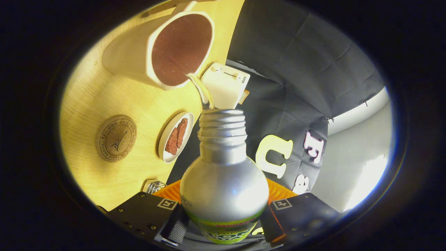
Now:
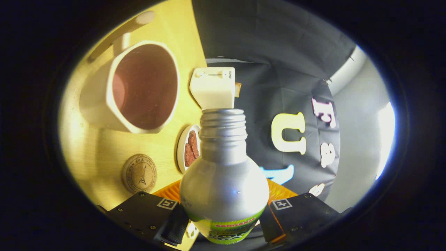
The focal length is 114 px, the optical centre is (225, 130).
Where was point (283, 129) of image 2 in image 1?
[269, 150]
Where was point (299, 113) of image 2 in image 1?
[290, 141]
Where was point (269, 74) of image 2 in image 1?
[278, 95]
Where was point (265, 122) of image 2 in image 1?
[255, 138]
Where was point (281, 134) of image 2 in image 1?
[266, 153]
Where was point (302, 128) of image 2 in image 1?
[287, 155]
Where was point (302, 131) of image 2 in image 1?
[286, 157]
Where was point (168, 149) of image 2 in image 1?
[155, 125]
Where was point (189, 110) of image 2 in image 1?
[190, 97]
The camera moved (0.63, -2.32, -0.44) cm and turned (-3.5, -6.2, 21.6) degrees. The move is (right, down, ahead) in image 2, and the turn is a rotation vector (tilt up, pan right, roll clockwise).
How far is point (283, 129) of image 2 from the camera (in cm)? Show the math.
In image 1: (269, 150)
Lens distortion: too large to triangulate
Estimated depth ≈ 71.2 cm
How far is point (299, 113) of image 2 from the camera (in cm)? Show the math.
In image 1: (290, 141)
Lens distortion: too large to triangulate
Estimated depth ≈ 74.3 cm
